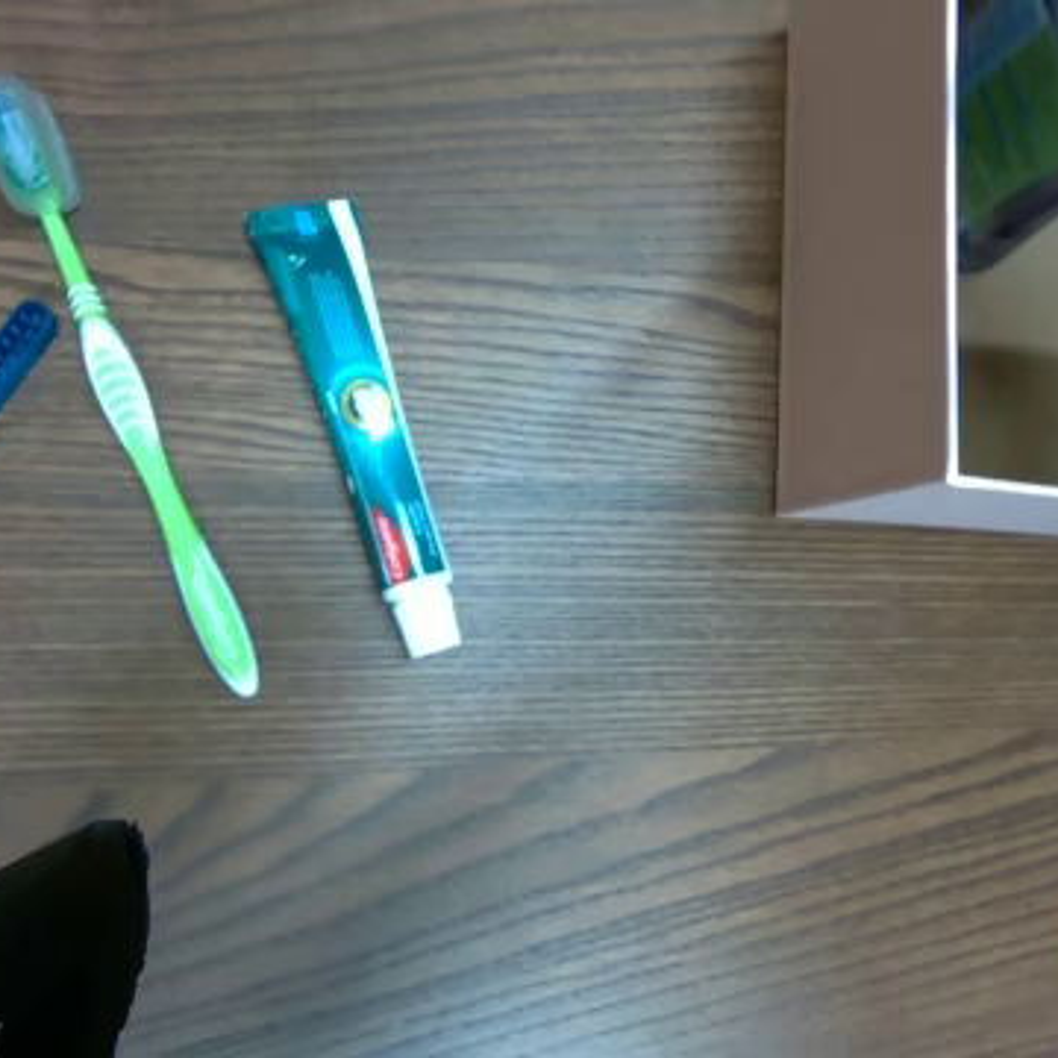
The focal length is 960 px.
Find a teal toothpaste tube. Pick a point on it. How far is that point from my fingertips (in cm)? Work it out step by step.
Where the fingertips would meet: at (610, 870), depth ≈ 9.5 cm
Teal toothpaste tube: at (307, 236), depth ≈ 29.2 cm
Ahead = object depth − fingertip depth = 29.2 − 9.5 = 19.7 cm
Right of the fingertips ≈ -9.5 cm
Down from the fingertips ≈ -12.5 cm
Straight-line distance = √(ahead² + right² + down²) = √(19.7² + (-9.5)² + (-12.5)²) = 25.2 cm
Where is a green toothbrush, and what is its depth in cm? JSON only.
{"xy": [24, 151], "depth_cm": 26.2}
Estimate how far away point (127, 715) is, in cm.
27.7
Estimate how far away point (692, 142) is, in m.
0.339
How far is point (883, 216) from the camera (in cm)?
27.7
